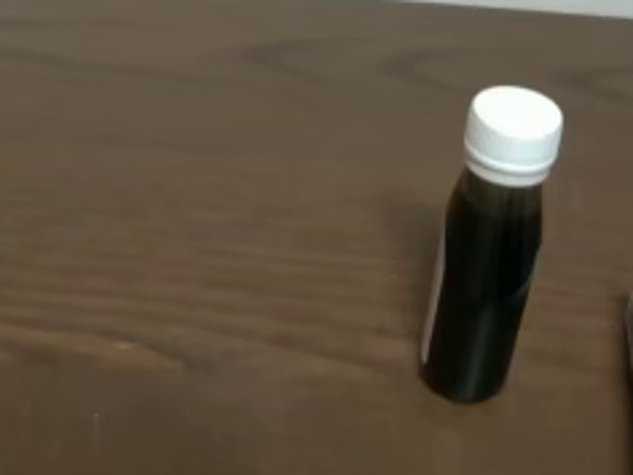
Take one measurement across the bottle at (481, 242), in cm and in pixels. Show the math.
True size: about 3.2 cm
Endpoints: (444, 235), (538, 254)
Size in pixels = sqrt((538 - 444)^2 + (254 - 235)^2) = 96 px
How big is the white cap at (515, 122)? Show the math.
True size: about 3.1 cm
Endpoints: (500, 184), (524, 90)
Size in pixels = sqrt((524 - 500)^2 + (184 - 90)^2) = 97 px
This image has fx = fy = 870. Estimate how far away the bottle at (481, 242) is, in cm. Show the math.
Depth = focal length * true size / size in pixels = 870 * 3.2 / 96 = 29.0 cm
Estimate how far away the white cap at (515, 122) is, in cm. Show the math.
Depth = focal length * true size / size in pixels = 870 * 3.1 / 97 = 27.8 cm
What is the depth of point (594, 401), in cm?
32.0
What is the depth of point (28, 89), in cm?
47.2
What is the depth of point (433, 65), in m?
0.540
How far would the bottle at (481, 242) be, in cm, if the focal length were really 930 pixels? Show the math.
Depth = focal length * true size / size in pixels = 930 * 3.2 / 96 = 31.0 cm
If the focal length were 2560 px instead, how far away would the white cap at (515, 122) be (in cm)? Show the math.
Depth = focal length * true size / size in pixels = 2560 * 3.1 / 97 = 81.8 cm
